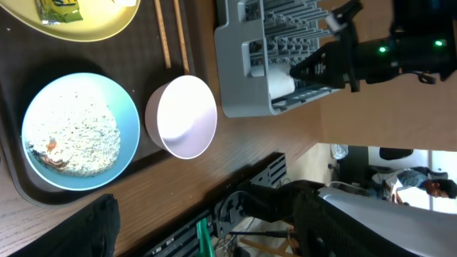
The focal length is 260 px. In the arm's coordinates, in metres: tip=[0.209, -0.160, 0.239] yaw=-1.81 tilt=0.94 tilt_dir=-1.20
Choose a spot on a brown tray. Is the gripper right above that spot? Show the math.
Brown tray: at (24, 58)
Going straight down, the gripper lands at: (26, 151)
Error right in the picture ≈ 0.001 m
Error up in the picture ≈ 0.092 m
Picture right, in the arm's axes = (cos(yaw), sin(yaw)) = (cos(-1.81), sin(-1.81)) = (-0.237, -0.972)
Picture up, in the arm's axes = (-sin(yaw), cos(yaw)) = (0.972, -0.237)
Move = error right × picture right + error up × picture up = 0.001 × (-0.237, -0.972) + 0.092 × (0.972, -0.237) = (0.089, -0.023) m
New position = tip + move = (0.209, -0.160) + (0.089, -0.023) = (0.298, -0.183) m
Length of the move = √(0.089² + (-0.023)²) = 0.092 m
Lined up (within 0.02 m)? 0.092 ≥ 0.02, so no
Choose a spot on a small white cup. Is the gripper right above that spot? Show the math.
Small white cup: at (181, 104)
Going straight down, the gripper lands at: (26, 151)
Error right in the picture ≈ 0.212 m
Error up in the picture ≈ 0.056 m
Picture right, in the arm's axes = (cos(yaw), sin(yaw)) = (cos(-1.81), sin(-1.81)) = (-0.237, -0.972)
Picture up, in the arm's axes = (-sin(yaw), cos(yaw)) = (0.972, -0.237)
Move = error right × picture right + error up × picture up = 0.212 × (-0.237, -0.972) + 0.056 × (0.972, -0.237) = (0.004, -0.219) m
New position = tip + move = (0.209, -0.160) + (0.004, -0.219) = (0.213, -0.379) m
Length of the move = √(0.004² + (-0.219)²) = 0.219 m
Lined up (within 0.02 m)? 0.219 ≥ 0.02, so no
